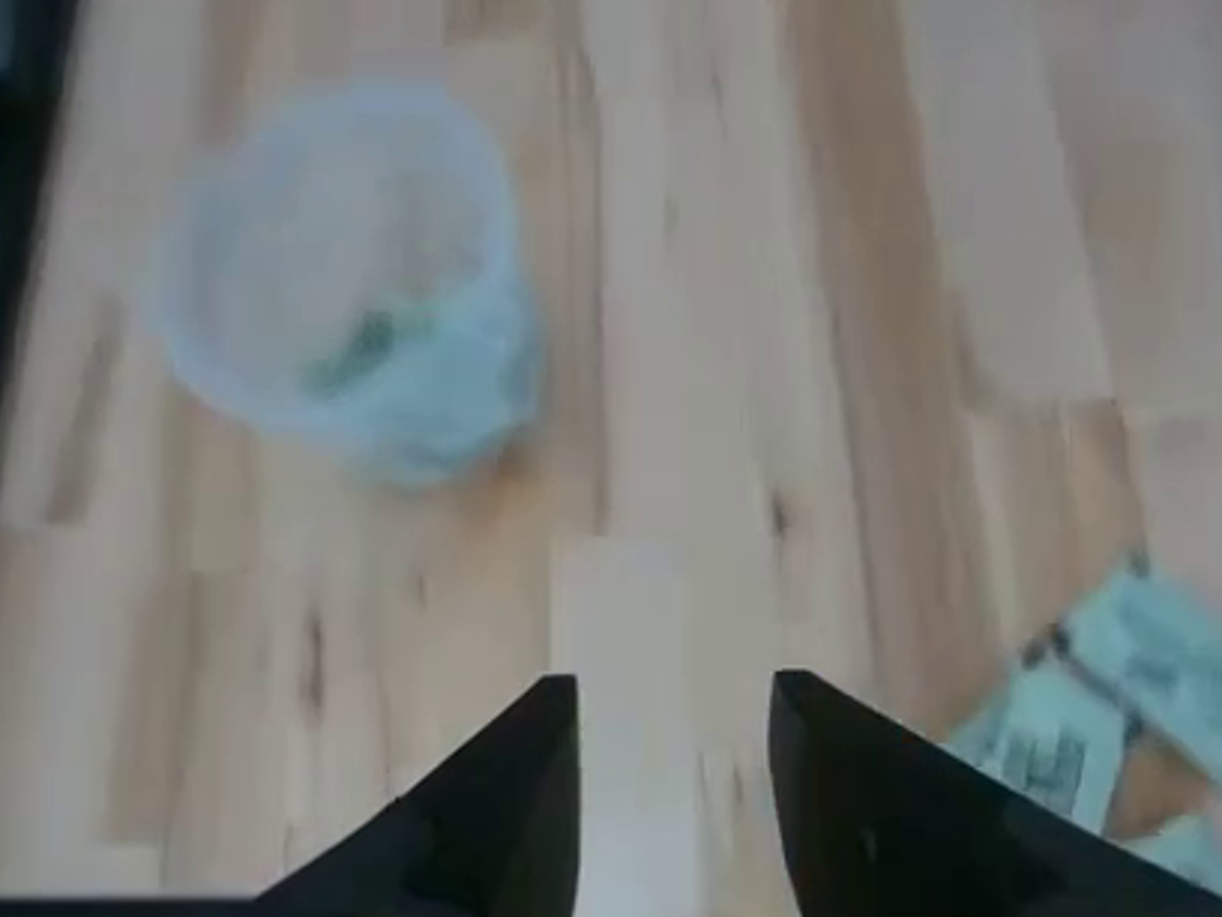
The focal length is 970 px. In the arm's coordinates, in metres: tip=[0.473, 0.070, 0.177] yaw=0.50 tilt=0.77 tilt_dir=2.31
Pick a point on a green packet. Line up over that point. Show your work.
Green packet: pixel (1151, 645)
Spot straight below the gripper: (780, 856)
Gap right in the picture ≈ 0.103 m
Gap up in the picture ≈ 0.052 m
Picture right, in the arm's axes = (cos(yaw), sin(yaw)) = (cos(0.50), sin(0.50)) = (0.878, 0.479)
Picture up, in the arm's axes = (-sin(yaw), cos(yaw)) = (-0.479, 0.878)
Move = gap right · picture right + gap up · picture up = 0.103 · (0.878, 0.479) + 0.052 · (-0.479, 0.878) = (0.066, 0.095) m
New position = tip + move = (0.473, 0.070) + (0.066, 0.095) = (0.539, 0.165) m
Distance to move = √(0.066² + 0.095²) = 0.116 m
Lined up to begin with (within 0.02 m)? 0.116 ≥ 0.02, so no
